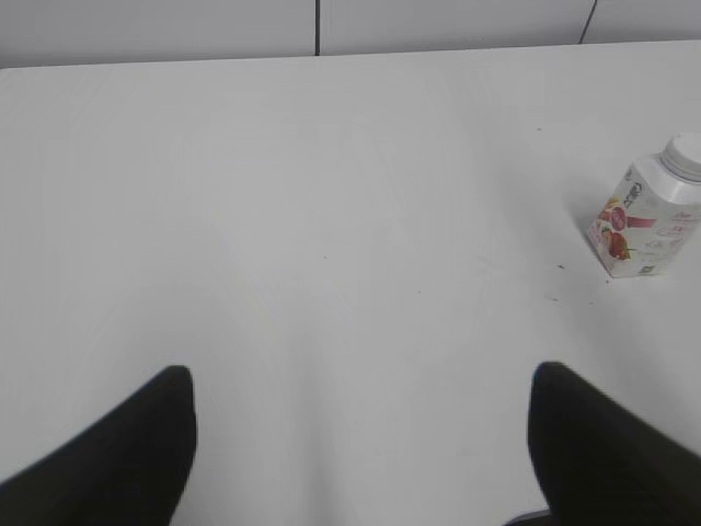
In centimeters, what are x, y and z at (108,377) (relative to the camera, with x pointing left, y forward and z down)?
(16.1, 36.3, 8.8)

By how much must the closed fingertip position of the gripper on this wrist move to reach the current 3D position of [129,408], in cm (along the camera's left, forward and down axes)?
(4.2, -2.2, -0.6)

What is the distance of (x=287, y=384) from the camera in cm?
36.4

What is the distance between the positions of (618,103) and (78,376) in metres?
0.607

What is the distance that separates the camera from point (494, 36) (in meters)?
0.722

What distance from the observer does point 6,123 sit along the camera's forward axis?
1.817 feet

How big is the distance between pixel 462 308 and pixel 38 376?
300mm

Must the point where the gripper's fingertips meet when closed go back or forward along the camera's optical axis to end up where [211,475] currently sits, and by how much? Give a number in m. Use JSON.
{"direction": "forward", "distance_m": 0.202}

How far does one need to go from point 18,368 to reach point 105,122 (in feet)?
0.948

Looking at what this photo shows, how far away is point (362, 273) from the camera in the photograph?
0.434 metres

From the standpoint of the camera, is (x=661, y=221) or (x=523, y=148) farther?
(x=523, y=148)

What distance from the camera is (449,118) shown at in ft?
1.934

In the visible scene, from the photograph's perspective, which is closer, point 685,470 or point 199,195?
point 685,470

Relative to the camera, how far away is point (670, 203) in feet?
1.213

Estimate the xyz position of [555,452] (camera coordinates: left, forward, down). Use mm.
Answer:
(-40, 106, 40)

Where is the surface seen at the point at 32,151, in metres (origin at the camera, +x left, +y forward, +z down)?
(0.306, 0.524, -0.090)

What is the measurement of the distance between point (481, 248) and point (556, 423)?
0.361m

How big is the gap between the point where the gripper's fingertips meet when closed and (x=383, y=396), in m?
0.250

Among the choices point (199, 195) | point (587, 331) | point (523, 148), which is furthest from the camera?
point (523, 148)

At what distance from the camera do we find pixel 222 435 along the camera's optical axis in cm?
33.9

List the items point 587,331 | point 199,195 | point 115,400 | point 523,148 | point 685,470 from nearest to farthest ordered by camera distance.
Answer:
point 685,470 → point 115,400 → point 587,331 → point 199,195 → point 523,148

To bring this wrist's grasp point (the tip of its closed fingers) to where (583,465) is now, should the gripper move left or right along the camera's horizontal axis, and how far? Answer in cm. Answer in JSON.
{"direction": "right", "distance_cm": 3.8}

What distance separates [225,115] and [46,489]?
541 millimetres

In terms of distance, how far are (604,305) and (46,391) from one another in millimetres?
402

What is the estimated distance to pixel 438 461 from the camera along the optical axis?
1.088 feet

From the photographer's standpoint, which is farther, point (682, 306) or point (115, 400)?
point (682, 306)

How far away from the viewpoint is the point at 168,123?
56.4 cm
